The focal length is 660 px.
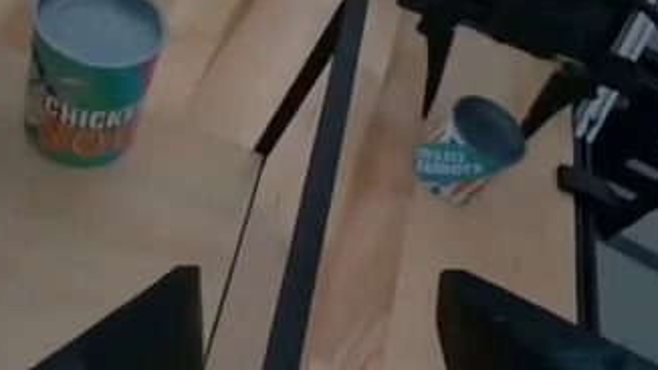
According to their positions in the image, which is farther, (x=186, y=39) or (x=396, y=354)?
(x=186, y=39)

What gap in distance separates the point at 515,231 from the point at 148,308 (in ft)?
1.597

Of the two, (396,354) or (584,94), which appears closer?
(396,354)

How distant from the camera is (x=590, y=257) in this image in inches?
21.96

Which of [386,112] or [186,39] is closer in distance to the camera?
[186,39]

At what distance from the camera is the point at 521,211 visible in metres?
0.555

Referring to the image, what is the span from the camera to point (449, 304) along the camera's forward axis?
104 mm

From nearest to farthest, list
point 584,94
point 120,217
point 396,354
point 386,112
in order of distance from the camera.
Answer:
1. point 120,217
2. point 396,354
3. point 584,94
4. point 386,112

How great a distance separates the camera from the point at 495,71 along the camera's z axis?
2.149ft

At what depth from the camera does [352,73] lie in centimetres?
27.4

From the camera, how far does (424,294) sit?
1.525ft

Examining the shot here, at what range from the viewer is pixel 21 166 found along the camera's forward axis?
13.30 inches

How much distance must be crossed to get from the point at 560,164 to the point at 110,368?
1.937ft

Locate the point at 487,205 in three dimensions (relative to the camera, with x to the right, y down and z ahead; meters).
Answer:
(0.127, 0.016, 0.543)

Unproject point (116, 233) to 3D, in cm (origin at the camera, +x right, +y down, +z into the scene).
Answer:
(-11.4, 2.6, 34.1)

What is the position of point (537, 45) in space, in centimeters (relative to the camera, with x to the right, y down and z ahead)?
(13.9, -9.4, 45.3)

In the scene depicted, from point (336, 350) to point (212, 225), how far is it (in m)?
0.114

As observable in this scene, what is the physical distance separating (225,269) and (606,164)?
0.580 metres

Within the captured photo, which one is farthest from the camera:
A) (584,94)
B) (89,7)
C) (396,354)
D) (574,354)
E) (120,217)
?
(584,94)

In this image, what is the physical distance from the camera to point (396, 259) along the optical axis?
47.2cm

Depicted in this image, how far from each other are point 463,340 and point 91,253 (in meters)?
0.272

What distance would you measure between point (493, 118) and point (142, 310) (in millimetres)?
457

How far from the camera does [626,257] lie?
6.261ft
